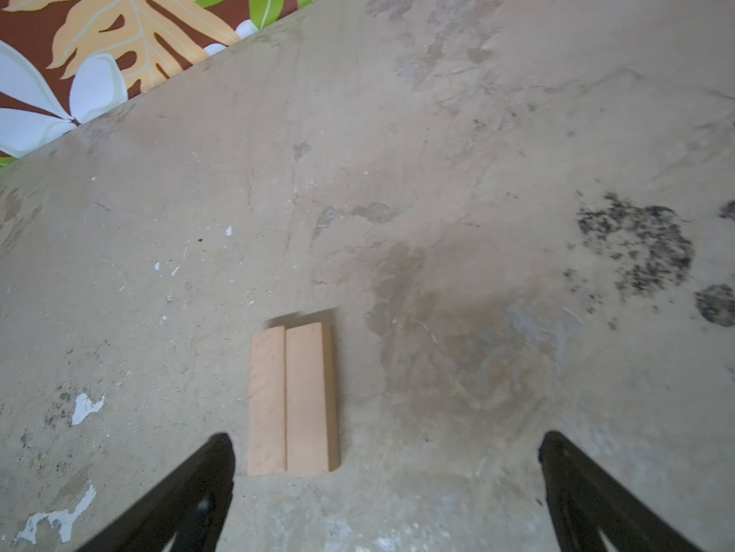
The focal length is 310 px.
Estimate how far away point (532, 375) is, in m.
0.161
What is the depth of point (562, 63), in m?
0.216
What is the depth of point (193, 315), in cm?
23.5
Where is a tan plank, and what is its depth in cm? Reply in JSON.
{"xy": [311, 393], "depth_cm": 17.7}
